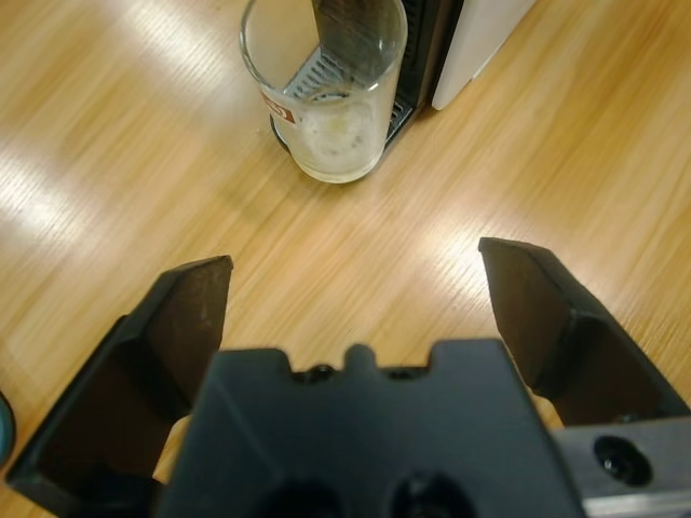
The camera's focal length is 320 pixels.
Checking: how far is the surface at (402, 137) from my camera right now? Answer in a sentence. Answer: The camera sees the surface at (402, 137) at a depth of 23.2 centimeters.
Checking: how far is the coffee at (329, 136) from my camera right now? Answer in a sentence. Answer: The camera sees the coffee at (329, 136) at a depth of 16.8 centimeters.
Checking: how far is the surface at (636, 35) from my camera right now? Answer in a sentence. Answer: The camera sees the surface at (636, 35) at a depth of 25.3 centimeters.
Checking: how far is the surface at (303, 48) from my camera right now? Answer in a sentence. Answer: The camera sees the surface at (303, 48) at a depth of 20.7 centimeters.
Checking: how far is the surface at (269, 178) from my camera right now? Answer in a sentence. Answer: The camera sees the surface at (269, 178) at a depth of 24.2 centimeters.
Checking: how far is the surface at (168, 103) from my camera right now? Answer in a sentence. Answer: The camera sees the surface at (168, 103) at a depth of 25.0 centimeters.
